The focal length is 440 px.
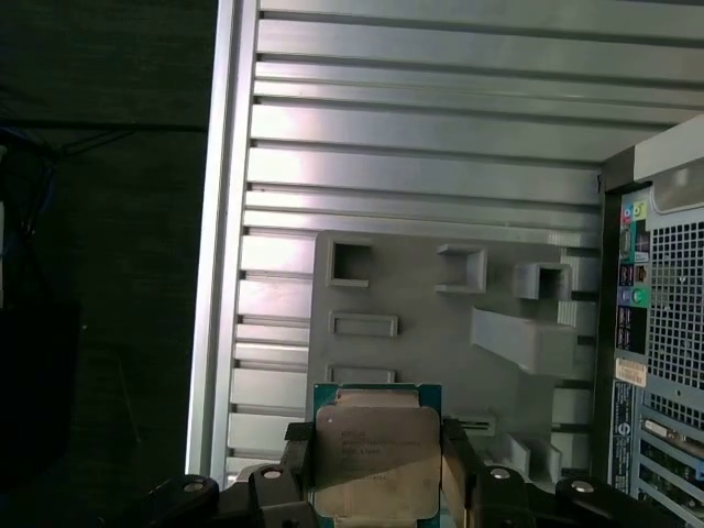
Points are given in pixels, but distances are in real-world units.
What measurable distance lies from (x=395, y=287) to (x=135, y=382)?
1113 mm

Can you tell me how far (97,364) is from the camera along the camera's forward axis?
1238mm

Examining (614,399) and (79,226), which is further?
(79,226)

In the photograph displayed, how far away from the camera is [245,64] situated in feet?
1.300

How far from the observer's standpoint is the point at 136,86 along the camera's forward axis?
1.272m

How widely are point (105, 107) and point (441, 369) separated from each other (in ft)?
4.328

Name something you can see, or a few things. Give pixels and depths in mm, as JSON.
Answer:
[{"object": "grey tray", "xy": [440, 331], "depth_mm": 384}, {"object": "chip", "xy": [377, 449], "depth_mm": 149}]

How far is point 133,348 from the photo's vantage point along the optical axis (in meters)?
1.239

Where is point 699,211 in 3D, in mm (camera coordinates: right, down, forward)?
(234, -38, 290)

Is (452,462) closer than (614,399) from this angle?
Yes

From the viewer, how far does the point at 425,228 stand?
0.394 meters

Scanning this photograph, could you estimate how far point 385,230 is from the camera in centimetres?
39.4

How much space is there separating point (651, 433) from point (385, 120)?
13.45 inches

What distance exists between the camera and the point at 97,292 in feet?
4.094

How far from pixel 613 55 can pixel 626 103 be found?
4.6 cm

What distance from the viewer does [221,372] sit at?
39.0 cm

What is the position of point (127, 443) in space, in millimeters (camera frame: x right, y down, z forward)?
(-635, 500, 1233)

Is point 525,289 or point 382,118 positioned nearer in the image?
point 525,289
